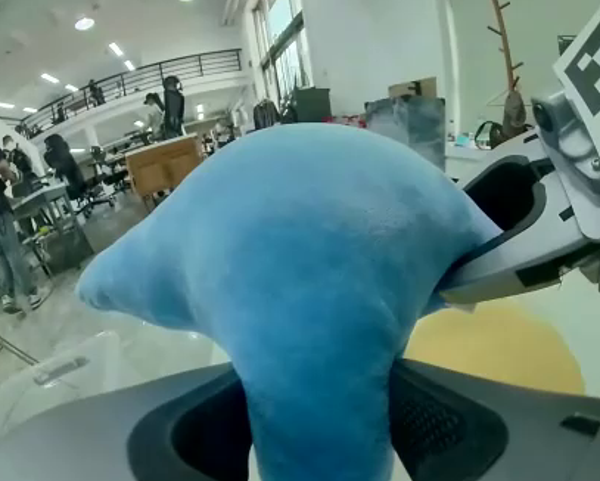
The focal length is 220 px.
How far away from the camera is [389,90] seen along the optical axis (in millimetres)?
1983

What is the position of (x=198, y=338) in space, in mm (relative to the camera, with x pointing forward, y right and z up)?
(746, -376, -354)

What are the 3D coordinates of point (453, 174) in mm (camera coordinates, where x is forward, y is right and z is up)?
(1701, 1353, 601)

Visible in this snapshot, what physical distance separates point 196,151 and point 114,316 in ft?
4.529

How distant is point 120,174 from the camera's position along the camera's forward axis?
12.736 ft

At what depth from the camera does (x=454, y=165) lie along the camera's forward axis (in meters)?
1.655

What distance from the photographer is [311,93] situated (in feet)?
8.257

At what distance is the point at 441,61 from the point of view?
55.60 inches

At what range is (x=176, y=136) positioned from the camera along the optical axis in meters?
2.035

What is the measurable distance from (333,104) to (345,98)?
33.4 cm

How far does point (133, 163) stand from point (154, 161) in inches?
6.74

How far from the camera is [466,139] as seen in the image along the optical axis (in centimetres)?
152.2

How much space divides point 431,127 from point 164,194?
252.2 cm

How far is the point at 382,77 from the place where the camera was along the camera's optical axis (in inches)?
81.86

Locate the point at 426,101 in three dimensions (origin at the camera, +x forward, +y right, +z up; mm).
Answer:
(1440, 969, 1107)

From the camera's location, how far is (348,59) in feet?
8.084
